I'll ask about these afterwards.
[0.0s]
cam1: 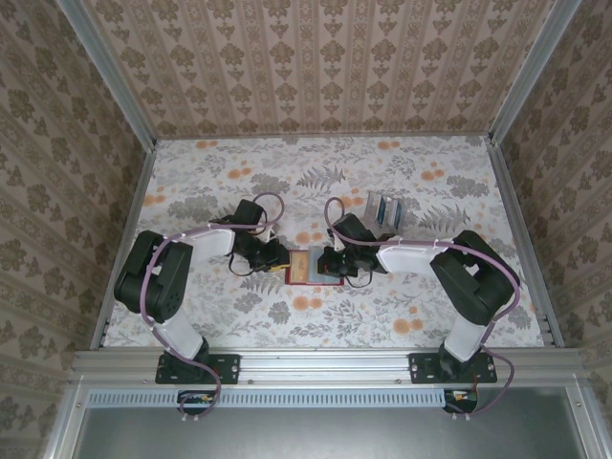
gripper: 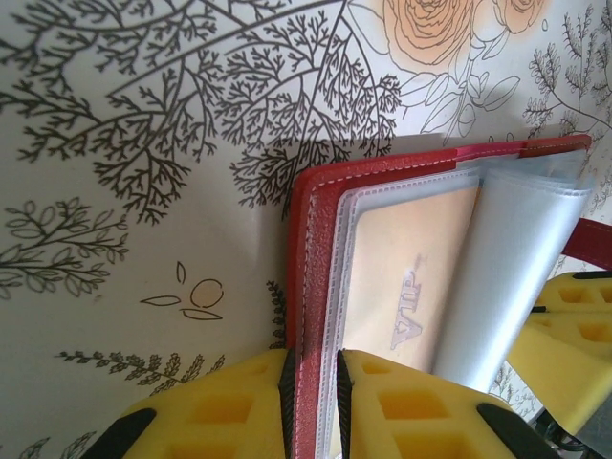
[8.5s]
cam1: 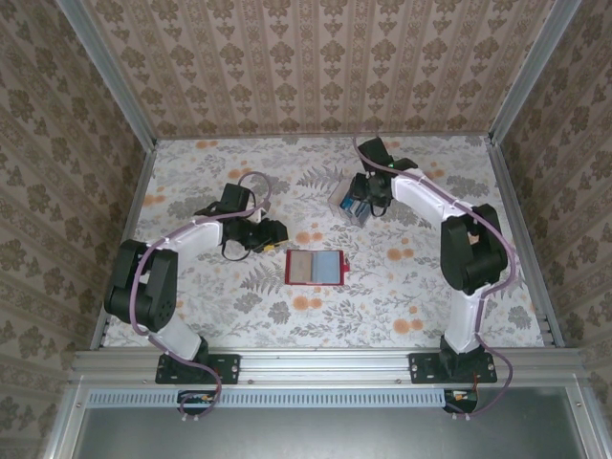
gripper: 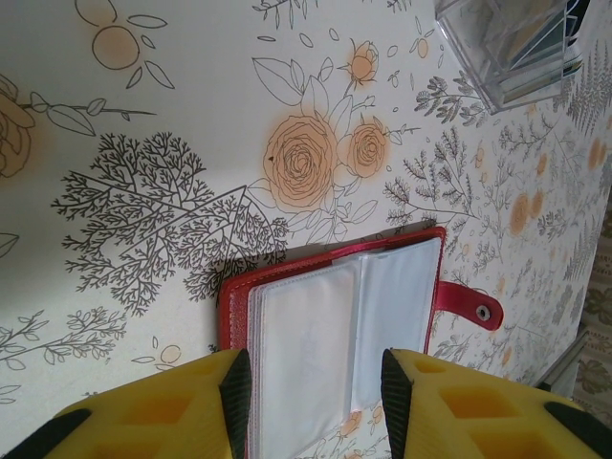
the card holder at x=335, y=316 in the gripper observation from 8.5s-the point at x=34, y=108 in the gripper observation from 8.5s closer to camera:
the point at x=34, y=108 in the gripper observation from 8.5s
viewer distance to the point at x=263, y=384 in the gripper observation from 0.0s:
71 mm
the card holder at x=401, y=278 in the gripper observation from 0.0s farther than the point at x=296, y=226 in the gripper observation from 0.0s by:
28 mm
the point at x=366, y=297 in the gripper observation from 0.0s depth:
103 mm
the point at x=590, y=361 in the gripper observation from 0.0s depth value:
119 mm
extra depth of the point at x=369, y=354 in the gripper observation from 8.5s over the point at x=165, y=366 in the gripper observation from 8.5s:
70 mm
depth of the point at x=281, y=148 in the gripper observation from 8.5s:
150 mm
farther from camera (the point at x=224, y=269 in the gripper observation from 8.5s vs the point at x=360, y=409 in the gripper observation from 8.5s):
the point at x=360, y=409 in the gripper observation from 8.5s
